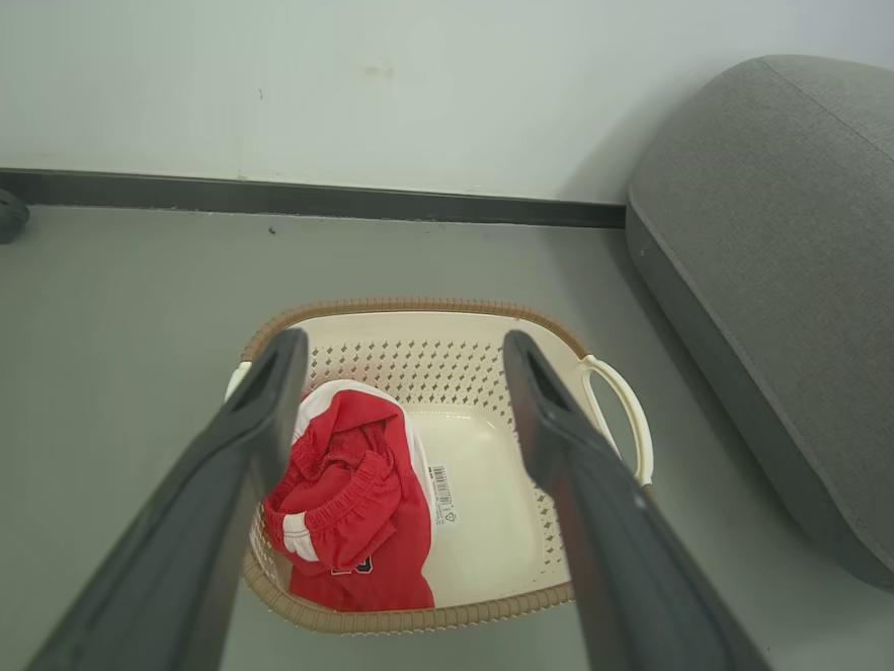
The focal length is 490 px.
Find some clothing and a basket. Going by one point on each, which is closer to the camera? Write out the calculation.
Clothing: pixel (345, 507), depth ~ 35.8 cm
Basket: pixel (409, 345), depth ~ 45.7 cm
Comparison: 35.8 < 45.7
Closer to the camera: clothing
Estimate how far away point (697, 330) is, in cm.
58.0
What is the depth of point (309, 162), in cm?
62.8
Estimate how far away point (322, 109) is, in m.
0.577
